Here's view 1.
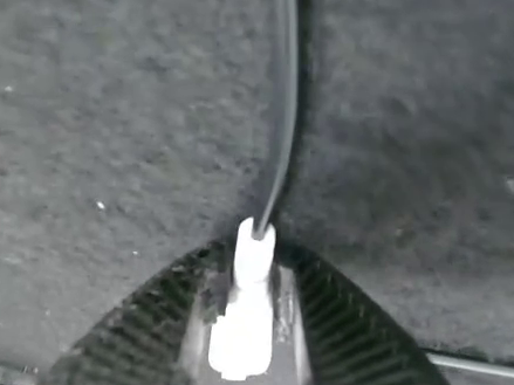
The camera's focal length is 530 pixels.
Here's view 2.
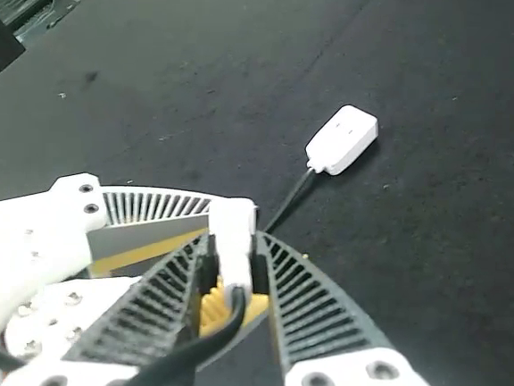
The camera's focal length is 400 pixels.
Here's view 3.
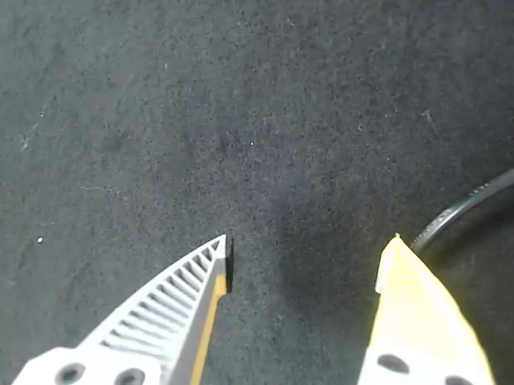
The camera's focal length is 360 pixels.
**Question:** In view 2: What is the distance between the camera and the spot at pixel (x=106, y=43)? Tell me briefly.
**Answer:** Maybe 0.427 m.

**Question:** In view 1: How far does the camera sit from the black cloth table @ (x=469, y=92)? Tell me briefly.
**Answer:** The camera is 0.071 m from the black cloth table @ (x=469, y=92).

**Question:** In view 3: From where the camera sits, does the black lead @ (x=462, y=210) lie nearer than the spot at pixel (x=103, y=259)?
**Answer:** Yep.

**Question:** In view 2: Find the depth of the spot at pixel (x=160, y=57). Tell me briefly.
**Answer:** 0.394 m or so.

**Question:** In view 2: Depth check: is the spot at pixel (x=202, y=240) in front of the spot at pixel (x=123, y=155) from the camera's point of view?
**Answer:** Yep.

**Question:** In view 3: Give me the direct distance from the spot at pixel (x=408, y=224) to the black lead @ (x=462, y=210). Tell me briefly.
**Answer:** About 0.018 m, straight-line.

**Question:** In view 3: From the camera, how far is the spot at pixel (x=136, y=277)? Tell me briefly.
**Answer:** 0.159 m, roughly.

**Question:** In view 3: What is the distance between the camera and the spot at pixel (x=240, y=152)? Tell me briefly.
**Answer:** Its depth is about 0.152 m.

